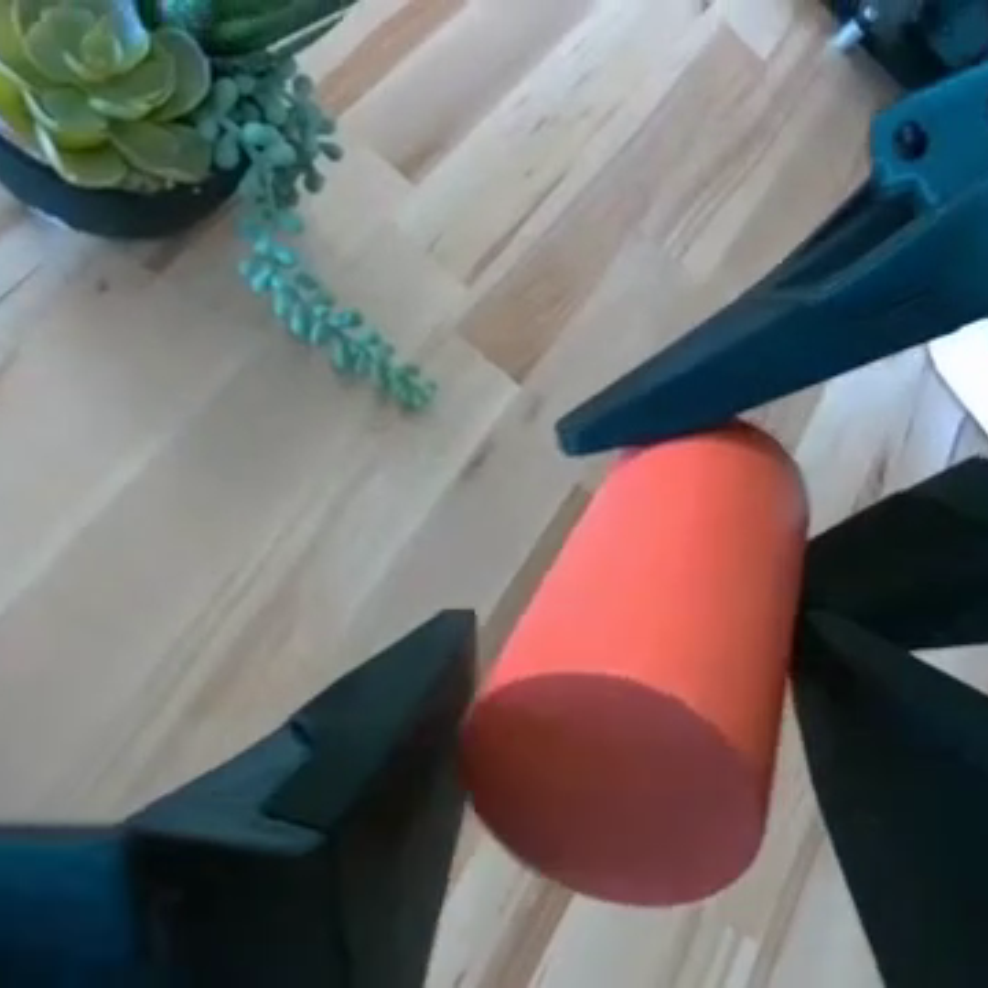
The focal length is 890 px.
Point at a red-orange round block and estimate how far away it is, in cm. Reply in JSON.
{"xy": [662, 646], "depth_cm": 8.0}
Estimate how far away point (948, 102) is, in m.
0.12
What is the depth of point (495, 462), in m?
0.38
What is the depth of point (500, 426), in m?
0.38
